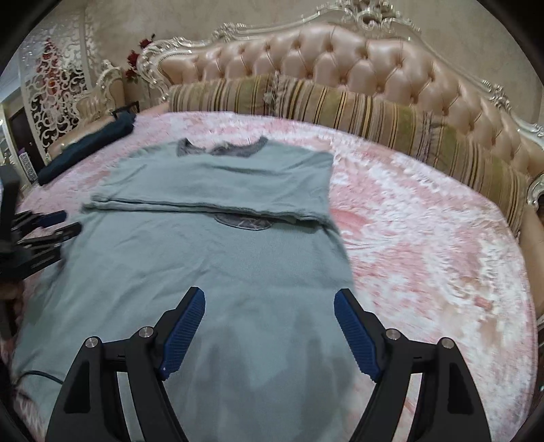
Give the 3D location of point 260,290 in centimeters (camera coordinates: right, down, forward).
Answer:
(-0.6, 4.3, 16.0)

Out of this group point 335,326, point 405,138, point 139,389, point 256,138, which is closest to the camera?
point 139,389

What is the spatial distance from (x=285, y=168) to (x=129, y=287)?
0.747 ft

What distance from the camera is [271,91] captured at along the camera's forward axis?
0.61 metres

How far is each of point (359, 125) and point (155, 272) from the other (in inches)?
24.76

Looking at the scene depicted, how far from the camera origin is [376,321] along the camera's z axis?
0.259ft

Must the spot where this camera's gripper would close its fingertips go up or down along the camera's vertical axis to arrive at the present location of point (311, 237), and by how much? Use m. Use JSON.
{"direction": "up", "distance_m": 0.035}

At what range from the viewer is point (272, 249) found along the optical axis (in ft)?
0.61

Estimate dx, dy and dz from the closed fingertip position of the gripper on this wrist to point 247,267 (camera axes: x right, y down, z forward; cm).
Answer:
(-1.9, -1.0, 4.5)

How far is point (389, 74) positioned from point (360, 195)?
66.0 cm

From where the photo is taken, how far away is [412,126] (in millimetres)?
465

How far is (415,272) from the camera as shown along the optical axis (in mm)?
169

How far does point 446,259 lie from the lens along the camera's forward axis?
0.578 ft

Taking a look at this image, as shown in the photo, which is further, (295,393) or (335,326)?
(335,326)

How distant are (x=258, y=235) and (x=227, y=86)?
0.74 metres

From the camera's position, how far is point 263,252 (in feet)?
0.60

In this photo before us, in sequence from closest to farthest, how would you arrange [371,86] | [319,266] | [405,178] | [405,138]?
[319,266]
[405,178]
[405,138]
[371,86]

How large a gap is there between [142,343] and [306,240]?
0.516 feet

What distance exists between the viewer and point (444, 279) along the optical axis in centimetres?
16.0

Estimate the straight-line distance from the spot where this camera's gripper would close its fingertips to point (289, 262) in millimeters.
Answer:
51

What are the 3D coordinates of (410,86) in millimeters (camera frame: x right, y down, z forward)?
(506, -534, 475)

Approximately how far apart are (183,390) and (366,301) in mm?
157

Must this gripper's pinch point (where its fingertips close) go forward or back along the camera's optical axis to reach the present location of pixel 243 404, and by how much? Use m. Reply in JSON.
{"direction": "back", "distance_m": 0.026}

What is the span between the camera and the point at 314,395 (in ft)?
0.35

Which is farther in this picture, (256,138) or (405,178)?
(256,138)

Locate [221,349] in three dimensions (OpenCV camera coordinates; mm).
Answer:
(-33, 80, 129)

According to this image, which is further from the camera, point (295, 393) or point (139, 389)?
point (295, 393)
